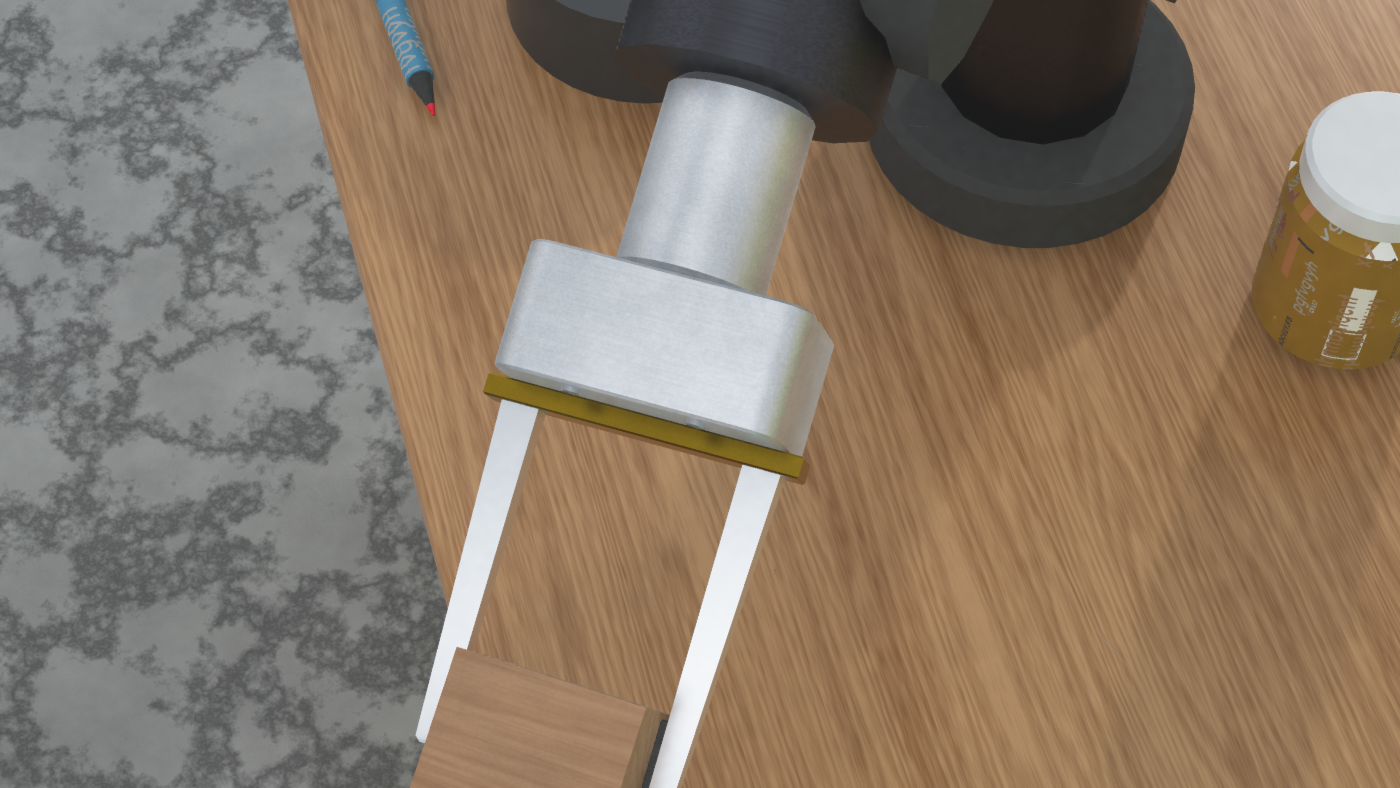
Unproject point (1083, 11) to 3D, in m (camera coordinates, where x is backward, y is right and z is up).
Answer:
(-0.951, 0.137, 0.136)

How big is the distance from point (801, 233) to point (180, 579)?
768mm

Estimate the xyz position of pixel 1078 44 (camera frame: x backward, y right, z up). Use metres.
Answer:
(-0.967, 0.137, 0.126)

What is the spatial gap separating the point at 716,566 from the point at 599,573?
0.867 feet

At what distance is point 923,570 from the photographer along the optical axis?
0.953m

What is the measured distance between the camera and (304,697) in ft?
5.379

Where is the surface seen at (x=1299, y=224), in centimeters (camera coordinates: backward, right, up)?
(-94.9, 21.3, 6.0)

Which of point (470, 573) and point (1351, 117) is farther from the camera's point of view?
point (1351, 117)

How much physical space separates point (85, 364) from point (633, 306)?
3.795 feet

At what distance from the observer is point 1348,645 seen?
0.939 metres

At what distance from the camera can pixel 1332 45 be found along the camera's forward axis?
108.7cm

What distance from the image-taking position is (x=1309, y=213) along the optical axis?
37.17 inches

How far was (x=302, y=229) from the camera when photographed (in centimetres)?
183.2

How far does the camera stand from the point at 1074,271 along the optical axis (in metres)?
1.024

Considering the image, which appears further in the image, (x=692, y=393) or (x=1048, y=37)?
(x=1048, y=37)

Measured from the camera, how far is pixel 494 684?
0.672 metres

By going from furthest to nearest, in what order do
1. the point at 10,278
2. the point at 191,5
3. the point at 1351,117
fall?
the point at 191,5, the point at 10,278, the point at 1351,117

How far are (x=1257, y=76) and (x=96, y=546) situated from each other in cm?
89.5

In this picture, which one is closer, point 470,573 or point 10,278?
point 470,573

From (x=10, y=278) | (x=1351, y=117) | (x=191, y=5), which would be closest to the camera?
(x=1351, y=117)

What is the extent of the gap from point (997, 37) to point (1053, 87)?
30 mm

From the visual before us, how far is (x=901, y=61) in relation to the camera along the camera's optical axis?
70.4 cm

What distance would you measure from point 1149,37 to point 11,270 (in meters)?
1.002
